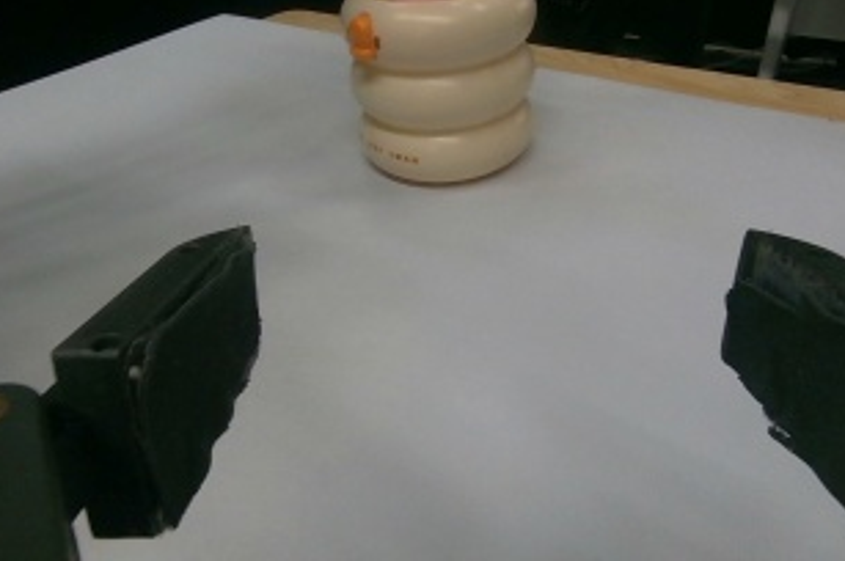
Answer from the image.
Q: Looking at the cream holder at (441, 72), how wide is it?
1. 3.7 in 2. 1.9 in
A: 1
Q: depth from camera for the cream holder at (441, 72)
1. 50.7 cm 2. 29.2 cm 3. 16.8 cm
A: 2
